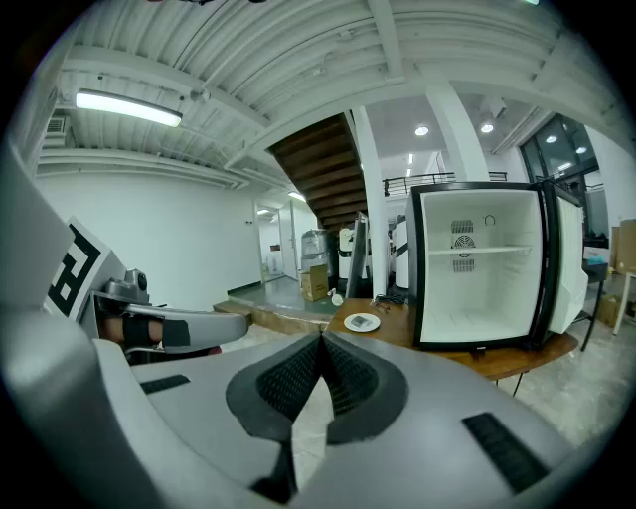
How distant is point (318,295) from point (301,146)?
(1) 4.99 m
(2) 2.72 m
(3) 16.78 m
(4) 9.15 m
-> (2)
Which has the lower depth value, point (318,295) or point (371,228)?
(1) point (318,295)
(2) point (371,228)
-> (2)
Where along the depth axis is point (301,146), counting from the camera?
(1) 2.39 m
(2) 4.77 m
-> (1)
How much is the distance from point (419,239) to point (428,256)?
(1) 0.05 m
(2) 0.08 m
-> (2)
